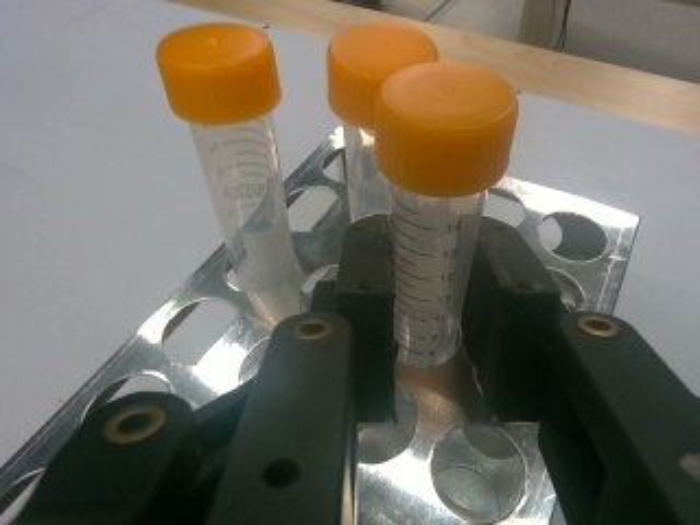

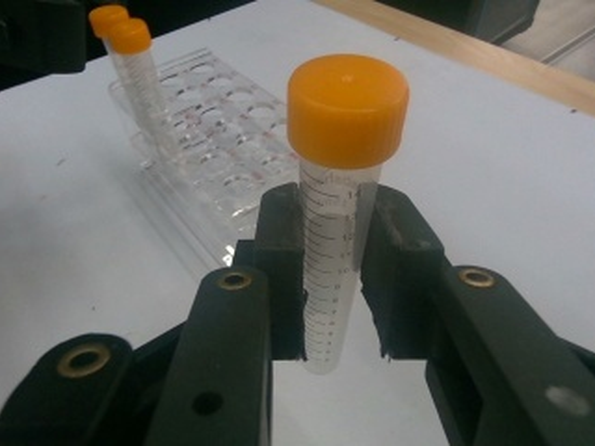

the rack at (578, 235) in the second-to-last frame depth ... 5.1 inches
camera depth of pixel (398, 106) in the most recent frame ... 2.2 inches
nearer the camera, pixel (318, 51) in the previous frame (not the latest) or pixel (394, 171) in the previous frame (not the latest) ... Pixel (394, 171) in the previous frame (not the latest)
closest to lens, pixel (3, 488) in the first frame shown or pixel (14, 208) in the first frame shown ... Pixel (3, 488) in the first frame shown
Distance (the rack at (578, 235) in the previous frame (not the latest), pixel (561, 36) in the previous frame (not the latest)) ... 58.4 inches
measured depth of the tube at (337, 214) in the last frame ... 2.9 inches
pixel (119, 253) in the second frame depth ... 10.6 inches
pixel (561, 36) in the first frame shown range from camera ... 52.6 inches
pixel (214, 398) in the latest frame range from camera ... 2.0 inches
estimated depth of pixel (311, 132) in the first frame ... 11.3 inches
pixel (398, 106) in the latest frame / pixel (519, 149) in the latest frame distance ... 12.4 inches
